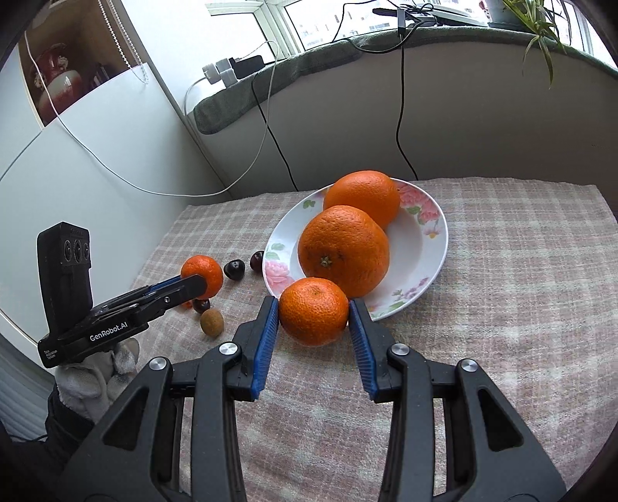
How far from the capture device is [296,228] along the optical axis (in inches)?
10.56

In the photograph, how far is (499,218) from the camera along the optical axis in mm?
195

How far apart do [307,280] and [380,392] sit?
0.236 ft

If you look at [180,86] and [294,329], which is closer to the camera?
[294,329]

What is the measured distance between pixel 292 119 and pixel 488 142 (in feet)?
1.168

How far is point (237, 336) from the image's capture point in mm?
86

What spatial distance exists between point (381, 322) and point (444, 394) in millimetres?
123

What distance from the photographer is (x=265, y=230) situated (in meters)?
0.330

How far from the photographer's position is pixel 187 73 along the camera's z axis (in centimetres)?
45.4

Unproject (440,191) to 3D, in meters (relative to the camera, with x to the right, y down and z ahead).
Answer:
(0.158, -0.064, 0.254)

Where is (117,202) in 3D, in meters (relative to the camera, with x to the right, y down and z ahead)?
(-0.400, -0.085, 0.368)

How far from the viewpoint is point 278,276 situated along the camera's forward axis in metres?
0.223

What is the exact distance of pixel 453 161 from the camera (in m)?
0.346

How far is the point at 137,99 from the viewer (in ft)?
1.186

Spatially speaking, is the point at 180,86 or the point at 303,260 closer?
the point at 303,260

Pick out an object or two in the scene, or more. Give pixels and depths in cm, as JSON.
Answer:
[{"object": "smoother mandarin", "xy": [314, 311], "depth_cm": 10.6}]

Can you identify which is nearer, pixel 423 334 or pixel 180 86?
pixel 423 334

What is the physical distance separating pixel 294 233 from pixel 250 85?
0.324 m
